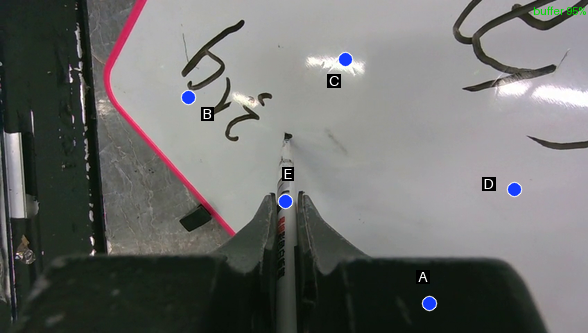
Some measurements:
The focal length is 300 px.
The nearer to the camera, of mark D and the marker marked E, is the marker marked E.
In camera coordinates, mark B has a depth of twenty centimetres.
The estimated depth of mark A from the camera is three centimetres.
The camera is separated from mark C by sixteen centimetres.
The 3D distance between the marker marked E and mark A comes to ten centimetres.
